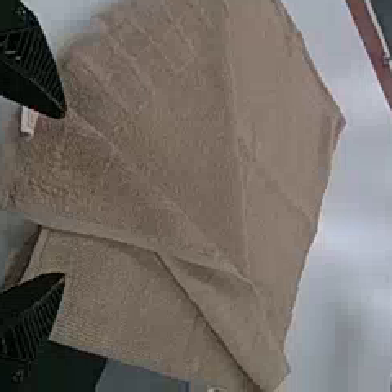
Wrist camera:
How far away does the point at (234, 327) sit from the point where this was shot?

36.8 centimeters

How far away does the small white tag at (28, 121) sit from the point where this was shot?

24.1 centimeters

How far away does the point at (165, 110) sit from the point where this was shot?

31.7 centimeters

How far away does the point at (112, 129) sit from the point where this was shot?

28.2 centimeters

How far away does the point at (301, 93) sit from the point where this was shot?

47.3 centimeters

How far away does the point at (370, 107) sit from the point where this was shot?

64.9 centimeters

